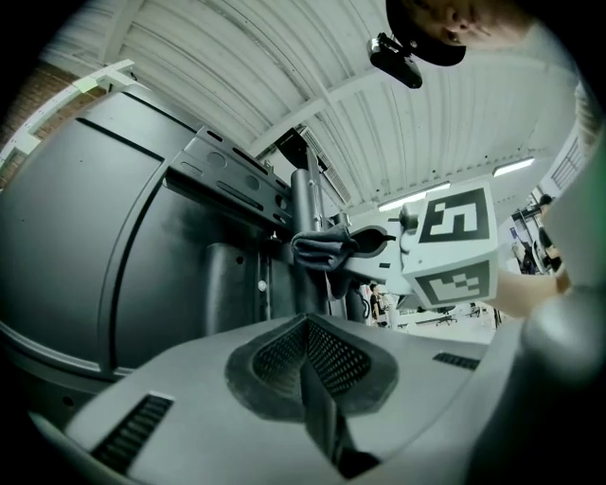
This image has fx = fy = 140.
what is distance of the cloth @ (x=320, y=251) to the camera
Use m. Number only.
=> 0.167
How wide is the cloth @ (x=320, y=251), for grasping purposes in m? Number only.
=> 0.046
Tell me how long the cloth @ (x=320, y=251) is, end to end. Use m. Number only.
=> 0.079
